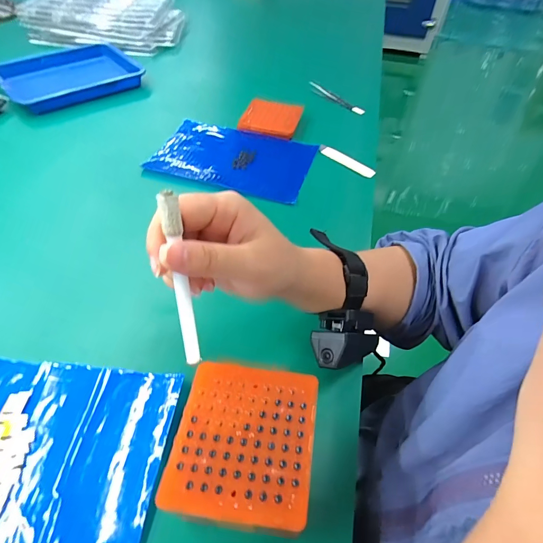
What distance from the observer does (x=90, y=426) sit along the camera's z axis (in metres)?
0.279

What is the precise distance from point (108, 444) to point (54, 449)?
0.130 feet

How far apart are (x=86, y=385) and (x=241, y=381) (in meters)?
0.155

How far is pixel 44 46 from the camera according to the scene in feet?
2.510

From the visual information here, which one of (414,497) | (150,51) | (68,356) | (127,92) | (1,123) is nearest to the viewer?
(414,497)

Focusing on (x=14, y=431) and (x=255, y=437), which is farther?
(x=14, y=431)

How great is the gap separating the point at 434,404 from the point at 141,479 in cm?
22.5

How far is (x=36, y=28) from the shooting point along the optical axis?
2.487 feet

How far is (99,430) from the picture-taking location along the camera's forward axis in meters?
0.278

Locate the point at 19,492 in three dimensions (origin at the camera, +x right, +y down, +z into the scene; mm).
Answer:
(-180, 160, 249)

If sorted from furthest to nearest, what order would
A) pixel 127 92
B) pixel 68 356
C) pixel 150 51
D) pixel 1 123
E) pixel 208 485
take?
1. pixel 150 51
2. pixel 127 92
3. pixel 1 123
4. pixel 68 356
5. pixel 208 485

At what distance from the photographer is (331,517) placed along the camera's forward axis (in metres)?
0.233

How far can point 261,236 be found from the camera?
216 millimetres

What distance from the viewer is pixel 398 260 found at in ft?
1.072

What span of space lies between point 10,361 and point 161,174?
0.952ft

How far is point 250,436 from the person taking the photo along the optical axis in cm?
20.7

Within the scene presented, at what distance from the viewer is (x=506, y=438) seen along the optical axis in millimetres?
202

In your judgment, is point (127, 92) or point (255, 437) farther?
point (127, 92)

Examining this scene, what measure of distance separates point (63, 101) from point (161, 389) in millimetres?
559

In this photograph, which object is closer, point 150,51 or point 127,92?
point 127,92

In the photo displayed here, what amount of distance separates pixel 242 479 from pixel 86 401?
6.69 inches

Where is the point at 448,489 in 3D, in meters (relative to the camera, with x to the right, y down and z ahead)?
(0.116, 0.143, 0.209)

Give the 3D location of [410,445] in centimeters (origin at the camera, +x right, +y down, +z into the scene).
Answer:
(10.4, 13.1, 24.3)
